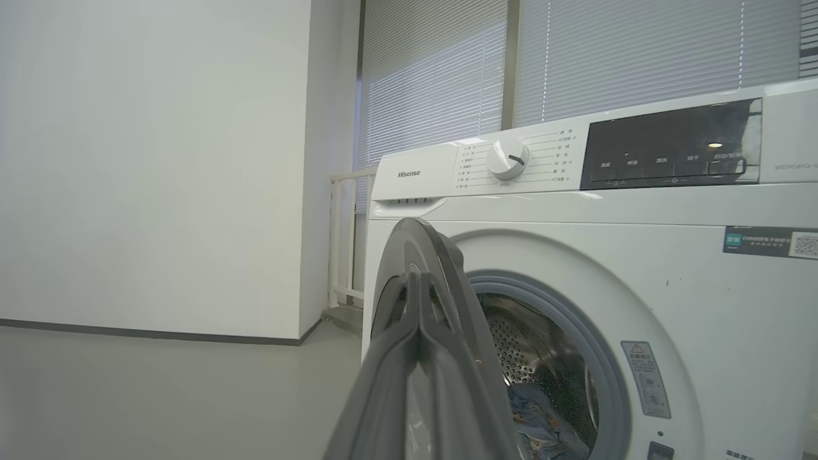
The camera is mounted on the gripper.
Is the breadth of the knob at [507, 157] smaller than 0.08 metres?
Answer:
Yes.
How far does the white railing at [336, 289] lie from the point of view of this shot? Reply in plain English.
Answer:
Around 2.02 metres.
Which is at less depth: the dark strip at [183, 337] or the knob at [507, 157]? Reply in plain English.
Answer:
It looks like the knob is nearer.
